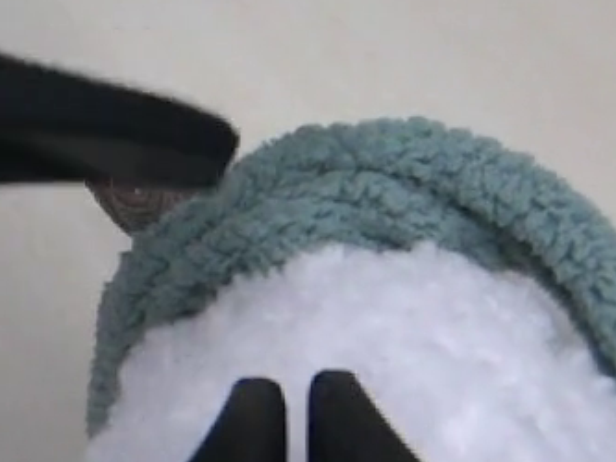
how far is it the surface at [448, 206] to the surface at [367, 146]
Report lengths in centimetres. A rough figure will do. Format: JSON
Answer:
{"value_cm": 2}
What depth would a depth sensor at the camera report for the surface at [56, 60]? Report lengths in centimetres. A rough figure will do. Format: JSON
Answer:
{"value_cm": 42}
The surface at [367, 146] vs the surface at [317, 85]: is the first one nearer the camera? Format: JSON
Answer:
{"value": true}
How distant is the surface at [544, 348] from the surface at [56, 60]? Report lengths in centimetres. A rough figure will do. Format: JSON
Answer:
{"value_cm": 31}
